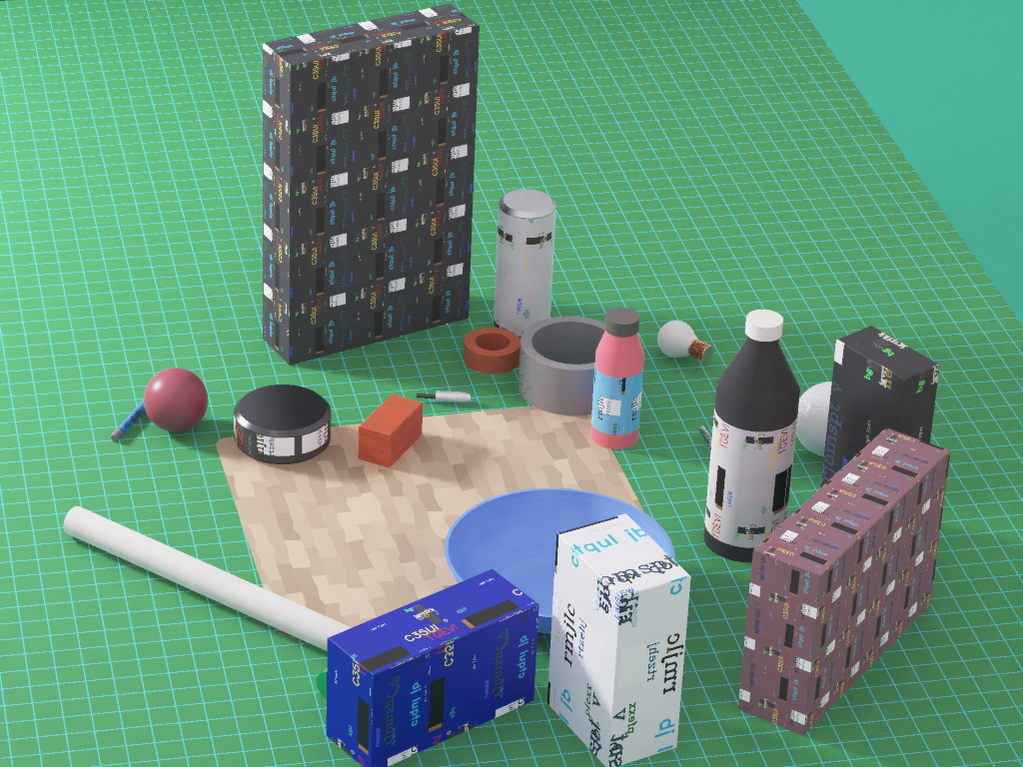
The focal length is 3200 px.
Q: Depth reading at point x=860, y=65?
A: About 5.14 metres
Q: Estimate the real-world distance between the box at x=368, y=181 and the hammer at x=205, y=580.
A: About 0.46 metres
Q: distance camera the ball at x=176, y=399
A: About 2.79 metres
